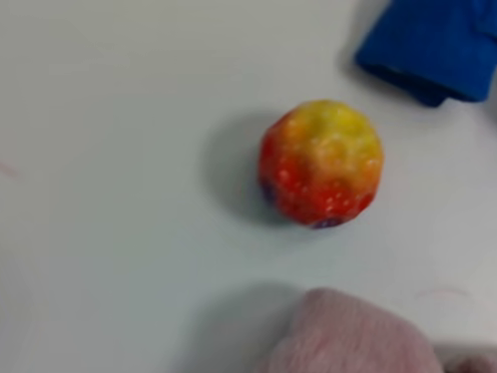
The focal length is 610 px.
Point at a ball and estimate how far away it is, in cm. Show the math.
Location: (322, 162)
Edge pixels: (273, 201), (373, 126)
Size in the image = sqrt((373 - 273)^2 + (201 - 126)^2) = 125 px
Actual size ≈ 6.8 cm
Distance from the camera = focal length * actual size / size in the image = 610 * 6.8 / 125 = 33.2 cm
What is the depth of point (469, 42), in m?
0.349
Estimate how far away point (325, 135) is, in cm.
32.1
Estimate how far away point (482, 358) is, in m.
0.331
